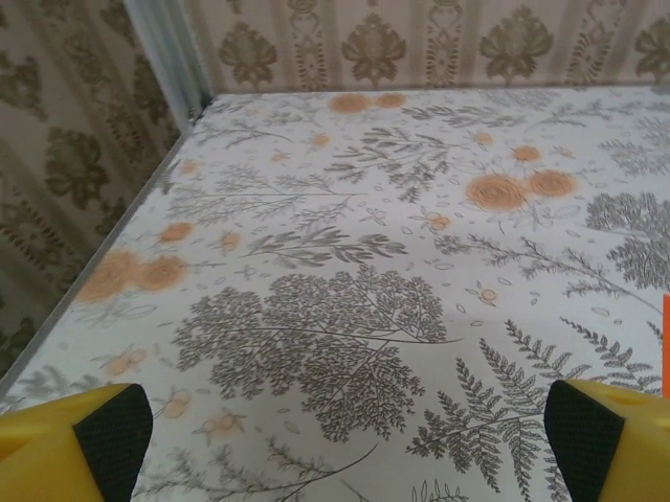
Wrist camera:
* **the sheet at x=348, y=295 approach depth from the jaw tips:** 14.3 cm
* **the sheet at x=348, y=295 lateral position vs fingertips:** right: 0.3 cm
